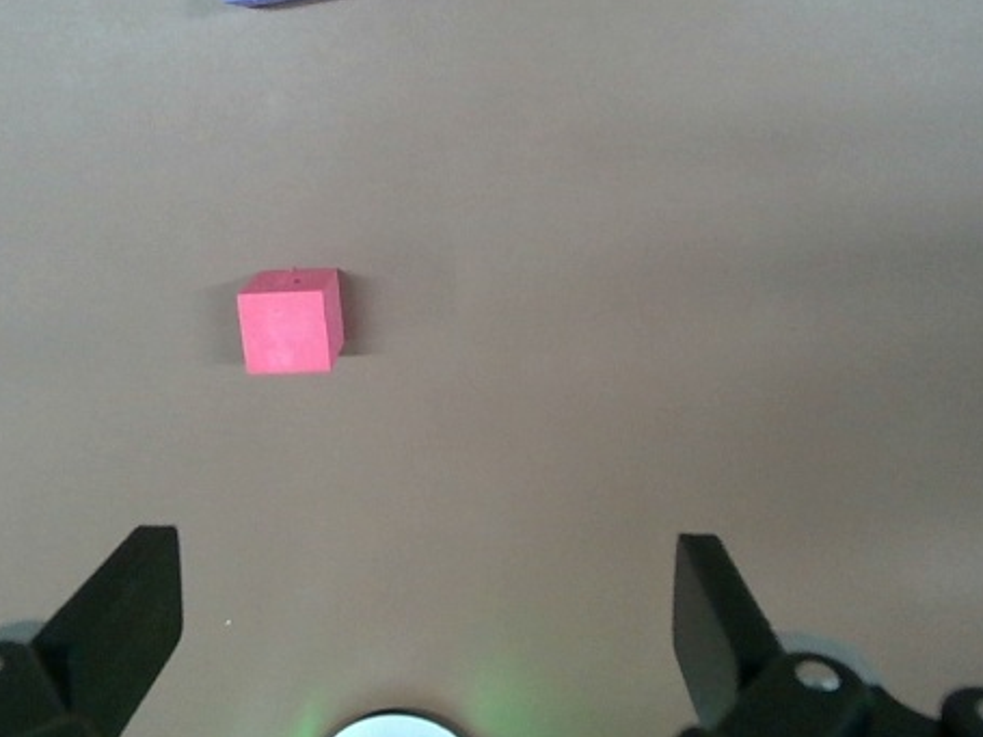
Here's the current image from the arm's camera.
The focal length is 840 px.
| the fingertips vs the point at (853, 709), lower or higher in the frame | higher |
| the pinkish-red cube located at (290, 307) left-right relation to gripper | left |
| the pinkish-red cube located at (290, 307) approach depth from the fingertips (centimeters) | 41.4 |
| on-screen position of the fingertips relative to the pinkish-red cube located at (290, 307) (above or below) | below |
